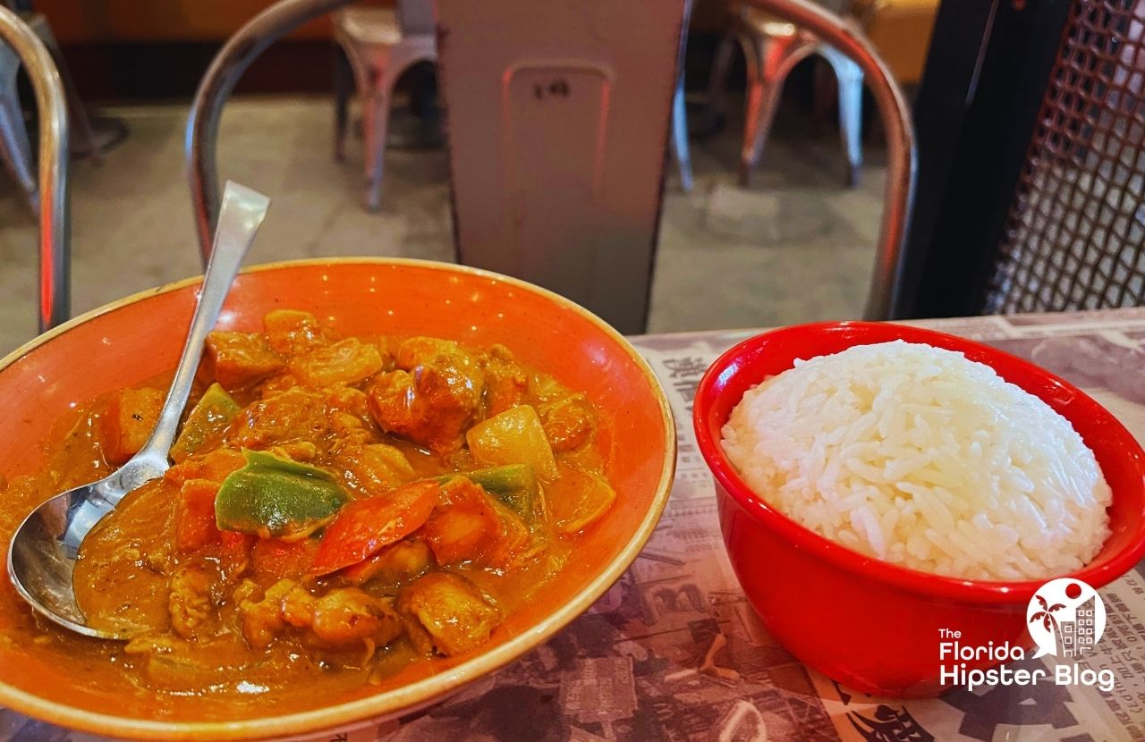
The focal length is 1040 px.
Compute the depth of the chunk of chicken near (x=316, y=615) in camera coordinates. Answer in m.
0.308 m
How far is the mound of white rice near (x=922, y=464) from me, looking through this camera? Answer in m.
0.324 m
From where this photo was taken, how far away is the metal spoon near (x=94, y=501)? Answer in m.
0.357 m
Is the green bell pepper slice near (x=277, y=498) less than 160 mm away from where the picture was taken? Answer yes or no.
No
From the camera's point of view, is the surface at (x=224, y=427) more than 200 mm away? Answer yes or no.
Yes
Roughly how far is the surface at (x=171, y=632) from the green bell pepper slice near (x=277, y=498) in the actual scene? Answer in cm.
5.1 cm
